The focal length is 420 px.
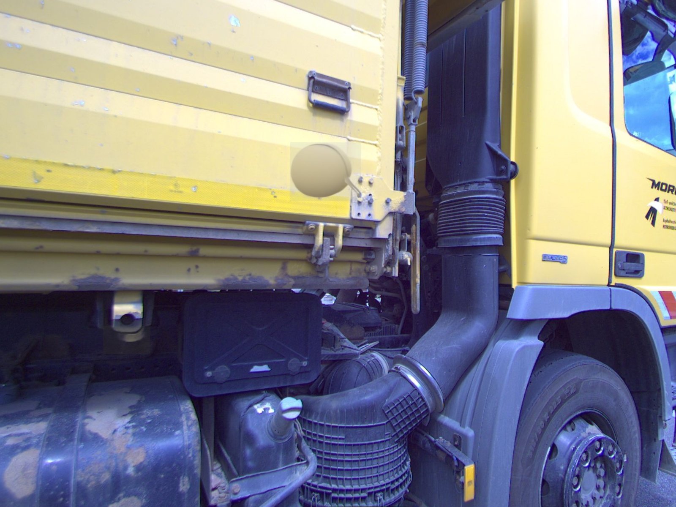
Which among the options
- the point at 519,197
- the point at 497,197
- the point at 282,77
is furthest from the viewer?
the point at 519,197

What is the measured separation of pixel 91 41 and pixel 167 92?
209 mm

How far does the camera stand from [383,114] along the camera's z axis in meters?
1.22

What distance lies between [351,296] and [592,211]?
195cm

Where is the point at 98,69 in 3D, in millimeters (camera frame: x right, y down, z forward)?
(-651, -483, 1191)

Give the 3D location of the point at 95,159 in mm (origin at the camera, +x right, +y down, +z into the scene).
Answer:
(-653, -243, 1181)

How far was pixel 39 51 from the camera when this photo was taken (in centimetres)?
110

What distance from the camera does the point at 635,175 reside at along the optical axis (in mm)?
1870

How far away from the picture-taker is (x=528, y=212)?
144cm

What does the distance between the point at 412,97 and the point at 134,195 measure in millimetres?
856

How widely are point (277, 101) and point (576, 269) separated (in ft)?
3.93

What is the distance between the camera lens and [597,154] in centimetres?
166

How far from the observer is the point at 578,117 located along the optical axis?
1505mm

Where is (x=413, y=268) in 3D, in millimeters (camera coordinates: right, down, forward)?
(397, 73, 2153)

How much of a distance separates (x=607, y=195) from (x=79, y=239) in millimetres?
1913

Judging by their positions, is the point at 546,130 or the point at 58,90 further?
the point at 546,130

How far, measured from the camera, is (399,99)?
1.13m

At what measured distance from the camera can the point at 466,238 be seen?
1.69 meters

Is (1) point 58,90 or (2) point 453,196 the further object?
(2) point 453,196

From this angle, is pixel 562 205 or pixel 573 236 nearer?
pixel 573 236

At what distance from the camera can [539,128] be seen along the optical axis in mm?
1540

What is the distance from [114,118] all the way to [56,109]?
127mm

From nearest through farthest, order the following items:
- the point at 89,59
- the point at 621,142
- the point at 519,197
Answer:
the point at 89,59
the point at 519,197
the point at 621,142
